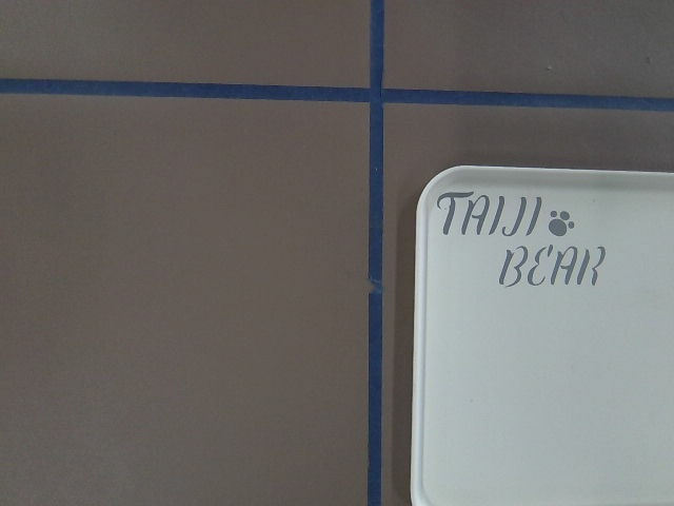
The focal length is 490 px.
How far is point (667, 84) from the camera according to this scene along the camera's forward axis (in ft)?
1.200

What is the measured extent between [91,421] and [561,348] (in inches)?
13.53

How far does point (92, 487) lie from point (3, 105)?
10.62 inches

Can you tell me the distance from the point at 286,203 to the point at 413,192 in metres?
0.091

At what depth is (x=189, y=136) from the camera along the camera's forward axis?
339 mm

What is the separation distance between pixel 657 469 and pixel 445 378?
0.184m

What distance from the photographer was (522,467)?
1.197ft

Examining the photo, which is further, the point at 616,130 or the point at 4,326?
the point at 616,130

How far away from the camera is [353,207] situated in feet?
1.150

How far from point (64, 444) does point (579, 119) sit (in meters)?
0.437

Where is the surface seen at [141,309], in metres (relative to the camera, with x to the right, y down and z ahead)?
(-0.137, 0.037, 0.342)

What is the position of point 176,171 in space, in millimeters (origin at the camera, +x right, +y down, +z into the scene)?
(-112, -59, 340)

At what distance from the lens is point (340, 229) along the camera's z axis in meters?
0.351

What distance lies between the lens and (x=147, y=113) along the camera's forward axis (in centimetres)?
33.7

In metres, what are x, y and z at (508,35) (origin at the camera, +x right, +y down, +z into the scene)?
(0.124, -0.160, 0.354)

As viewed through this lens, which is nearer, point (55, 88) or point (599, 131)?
point (55, 88)

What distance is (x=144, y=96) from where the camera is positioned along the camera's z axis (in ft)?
1.102

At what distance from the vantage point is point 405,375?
359mm

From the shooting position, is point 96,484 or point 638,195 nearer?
point 96,484

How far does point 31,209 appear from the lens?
333mm

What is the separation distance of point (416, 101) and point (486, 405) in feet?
0.745
